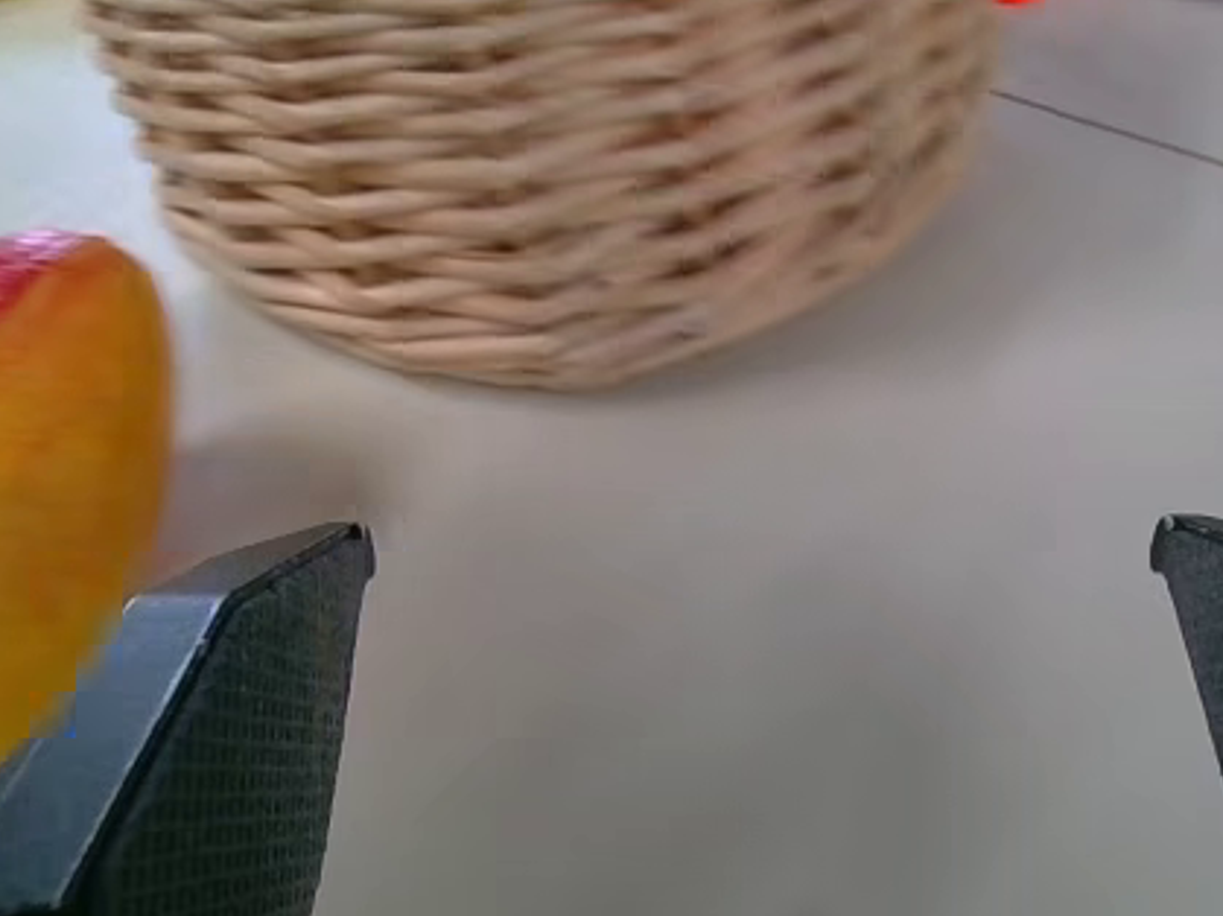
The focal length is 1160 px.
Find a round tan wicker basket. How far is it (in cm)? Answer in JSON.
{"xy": [541, 129], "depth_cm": 18.8}
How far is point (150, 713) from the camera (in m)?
0.065
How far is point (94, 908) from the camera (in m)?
0.057
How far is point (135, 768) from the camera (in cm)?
6.2
